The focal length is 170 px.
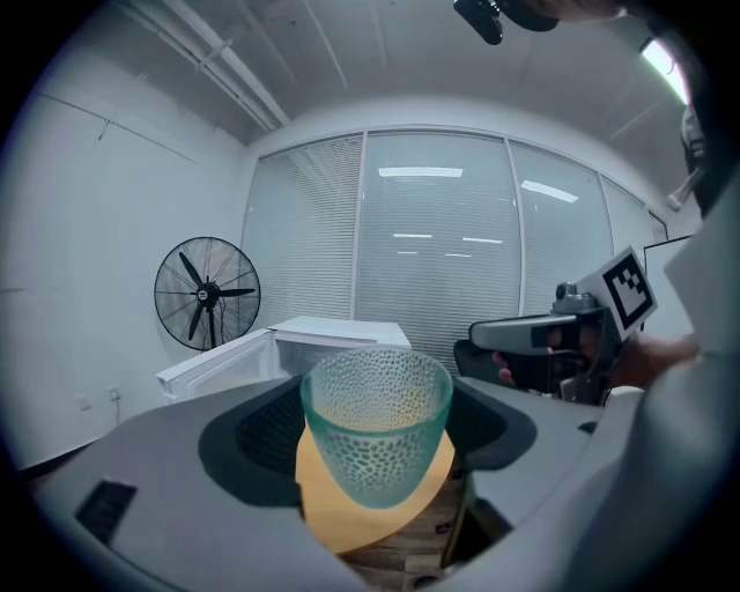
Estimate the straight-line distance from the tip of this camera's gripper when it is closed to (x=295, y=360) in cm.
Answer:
68.8

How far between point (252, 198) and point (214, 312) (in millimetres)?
1031

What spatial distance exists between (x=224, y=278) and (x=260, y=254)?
34.8 centimetres

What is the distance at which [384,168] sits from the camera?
41.65 inches

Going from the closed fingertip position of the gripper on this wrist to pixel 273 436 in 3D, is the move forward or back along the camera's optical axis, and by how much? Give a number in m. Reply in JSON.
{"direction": "back", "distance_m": 0.055}

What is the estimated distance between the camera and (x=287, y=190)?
1199 mm

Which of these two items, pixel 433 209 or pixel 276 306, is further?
pixel 276 306

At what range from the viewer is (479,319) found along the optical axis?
971 mm

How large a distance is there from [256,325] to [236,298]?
0.908ft

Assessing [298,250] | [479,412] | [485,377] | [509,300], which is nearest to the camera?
[479,412]

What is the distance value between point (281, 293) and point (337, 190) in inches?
33.72

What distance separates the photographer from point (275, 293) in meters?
1.226

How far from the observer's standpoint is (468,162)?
0.950 meters

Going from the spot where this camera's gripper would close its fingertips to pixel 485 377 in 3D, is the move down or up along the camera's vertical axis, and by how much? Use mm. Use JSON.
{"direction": "down", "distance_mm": 351}

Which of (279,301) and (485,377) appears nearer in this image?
(485,377)

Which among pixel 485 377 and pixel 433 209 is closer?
pixel 485 377

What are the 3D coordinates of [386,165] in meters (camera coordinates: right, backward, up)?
(0.099, -1.054, 0.901)

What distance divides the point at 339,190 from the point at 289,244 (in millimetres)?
537

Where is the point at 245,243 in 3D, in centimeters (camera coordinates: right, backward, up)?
(-108.9, -127.7, 44.3)

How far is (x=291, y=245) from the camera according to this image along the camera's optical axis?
1.194 m

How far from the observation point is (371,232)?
1.086 meters

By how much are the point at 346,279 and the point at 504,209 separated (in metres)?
1.154

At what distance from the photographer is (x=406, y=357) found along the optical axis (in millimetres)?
94

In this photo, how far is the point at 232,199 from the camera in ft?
4.103

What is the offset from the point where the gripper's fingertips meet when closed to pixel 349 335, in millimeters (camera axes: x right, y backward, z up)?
(-75, -395, -69)

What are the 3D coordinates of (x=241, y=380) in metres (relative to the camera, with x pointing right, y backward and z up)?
(-0.318, -0.338, -0.209)

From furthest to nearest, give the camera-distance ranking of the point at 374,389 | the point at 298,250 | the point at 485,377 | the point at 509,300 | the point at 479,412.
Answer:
the point at 298,250, the point at 509,300, the point at 485,377, the point at 374,389, the point at 479,412
